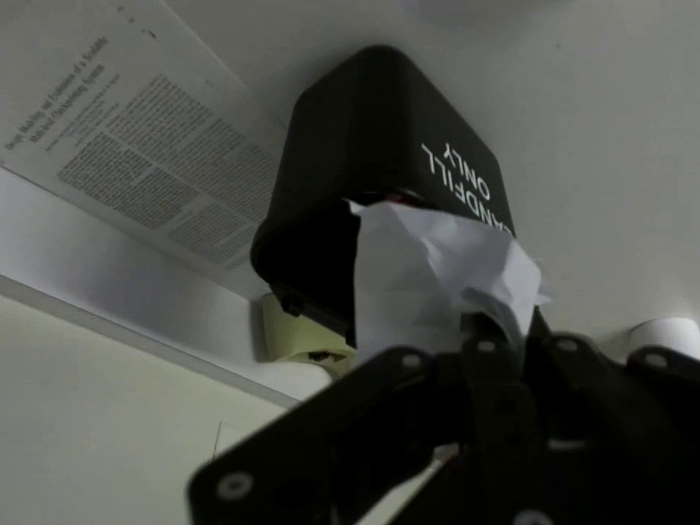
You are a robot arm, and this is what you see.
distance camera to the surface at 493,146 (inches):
17.7
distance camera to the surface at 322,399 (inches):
4.2
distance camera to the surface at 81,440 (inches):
19.1
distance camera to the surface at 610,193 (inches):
19.1
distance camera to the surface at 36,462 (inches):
17.8
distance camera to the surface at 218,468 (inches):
3.6
